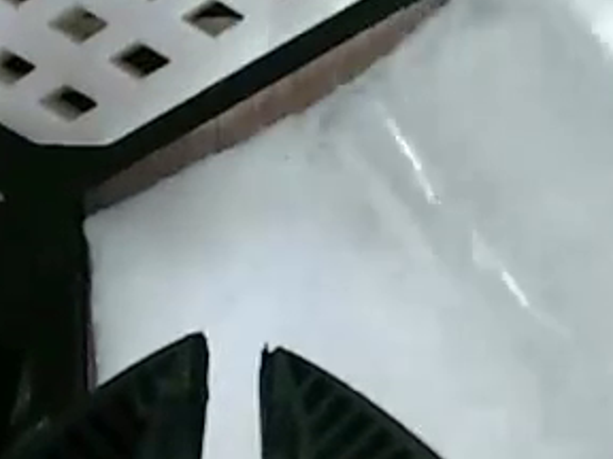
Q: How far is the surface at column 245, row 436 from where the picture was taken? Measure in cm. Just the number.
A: 16.0
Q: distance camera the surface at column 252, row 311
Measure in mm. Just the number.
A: 155
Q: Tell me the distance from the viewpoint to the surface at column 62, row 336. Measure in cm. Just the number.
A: 15.3
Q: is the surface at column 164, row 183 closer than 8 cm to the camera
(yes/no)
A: No.
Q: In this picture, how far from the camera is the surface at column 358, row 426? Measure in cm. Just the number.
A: 11.8
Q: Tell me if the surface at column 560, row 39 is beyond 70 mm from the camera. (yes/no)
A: Yes.
